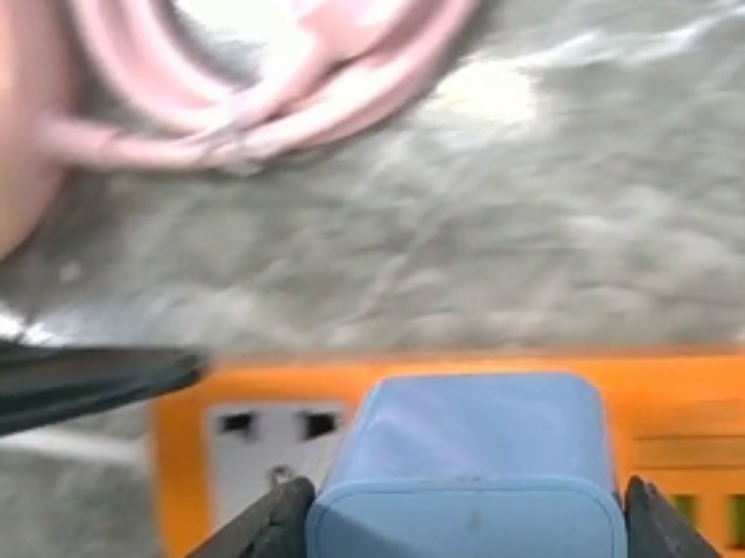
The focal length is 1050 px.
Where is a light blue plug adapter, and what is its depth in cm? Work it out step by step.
Location: (471, 521)
Endpoints: (308, 515), (623, 515)
Size in pixels = 623 - 308 = 315 px
True size ~ 4.1 cm
Distance = focal length * true size / size in pixels = 1050 * 4.1 / 315 = 13.7 cm
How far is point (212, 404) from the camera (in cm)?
24.0
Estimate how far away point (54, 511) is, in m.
0.283
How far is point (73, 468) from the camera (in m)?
0.280
